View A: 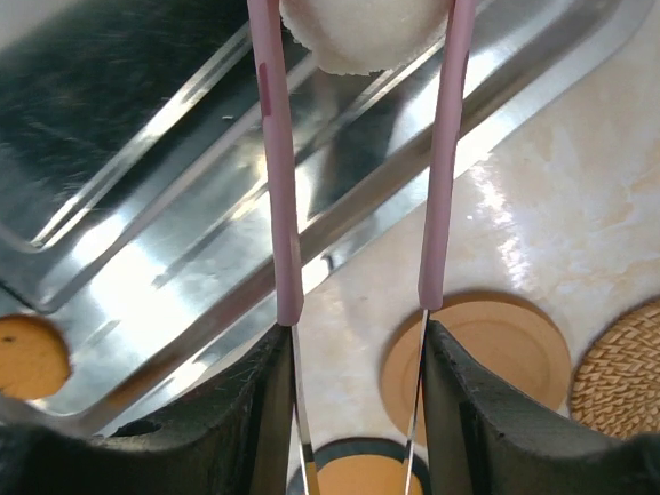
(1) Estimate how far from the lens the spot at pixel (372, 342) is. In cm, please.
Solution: 22.8
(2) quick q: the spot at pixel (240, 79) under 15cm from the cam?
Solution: No.
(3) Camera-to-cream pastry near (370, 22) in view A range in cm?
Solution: 13.0
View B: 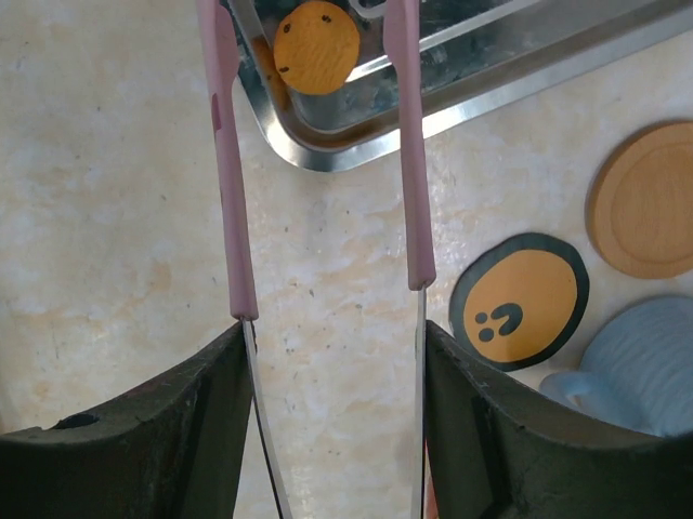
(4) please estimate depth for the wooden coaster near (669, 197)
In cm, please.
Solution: 26.0
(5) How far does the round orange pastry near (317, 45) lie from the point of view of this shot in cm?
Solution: 22.8
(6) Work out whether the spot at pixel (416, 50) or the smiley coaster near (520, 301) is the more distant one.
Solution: smiley coaster near (520, 301)
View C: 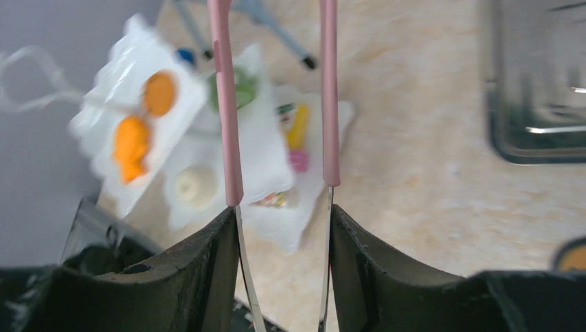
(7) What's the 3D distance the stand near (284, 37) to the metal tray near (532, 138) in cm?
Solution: 41.0
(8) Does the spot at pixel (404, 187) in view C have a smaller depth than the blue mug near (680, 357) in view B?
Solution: No.
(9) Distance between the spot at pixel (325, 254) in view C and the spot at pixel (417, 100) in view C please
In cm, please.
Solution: 26.0
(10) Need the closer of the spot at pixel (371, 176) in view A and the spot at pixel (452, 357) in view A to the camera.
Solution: spot at pixel (452, 357) in view A
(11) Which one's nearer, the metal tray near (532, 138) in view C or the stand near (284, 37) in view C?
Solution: metal tray
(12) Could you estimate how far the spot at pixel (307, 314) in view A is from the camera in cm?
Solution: 22.5
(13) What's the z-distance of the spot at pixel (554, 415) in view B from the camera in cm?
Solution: 7.7
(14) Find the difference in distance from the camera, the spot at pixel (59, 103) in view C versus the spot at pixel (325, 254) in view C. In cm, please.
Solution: 20.5
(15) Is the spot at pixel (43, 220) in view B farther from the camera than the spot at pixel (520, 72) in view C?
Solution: No.
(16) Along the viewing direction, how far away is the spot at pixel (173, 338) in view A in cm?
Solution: 23.2
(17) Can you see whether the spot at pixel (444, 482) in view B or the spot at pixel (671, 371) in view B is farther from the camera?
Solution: spot at pixel (671, 371) in view B
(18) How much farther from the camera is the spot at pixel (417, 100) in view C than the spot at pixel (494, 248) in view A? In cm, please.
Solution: 21.5
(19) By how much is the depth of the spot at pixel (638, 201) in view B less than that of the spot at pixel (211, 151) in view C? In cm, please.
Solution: 14.2
